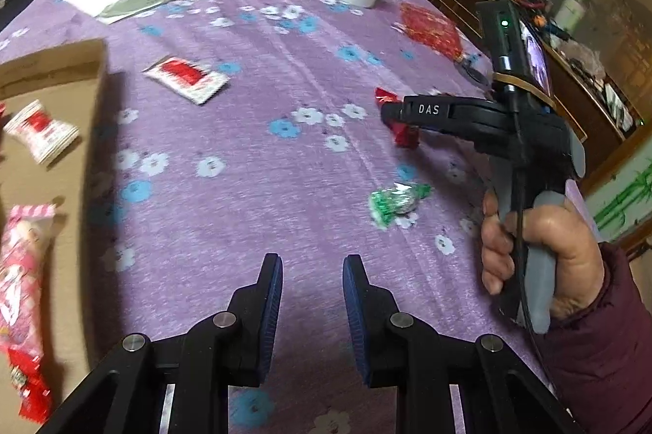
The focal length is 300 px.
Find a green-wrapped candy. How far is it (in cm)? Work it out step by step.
Pixel: (396, 204)
Edges: (391, 186), (408, 214)
Apparent size = sqrt((408 - 391)^2 + (214 - 186)^2) = 33 px
Real size ≈ 2.5 cm
Distance from the camera = focal length * real size / apparent size = 300 * 2.5 / 33 = 22.7 cm
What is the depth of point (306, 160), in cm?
22.8
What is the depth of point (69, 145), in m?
0.169
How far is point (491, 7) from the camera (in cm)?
14.5
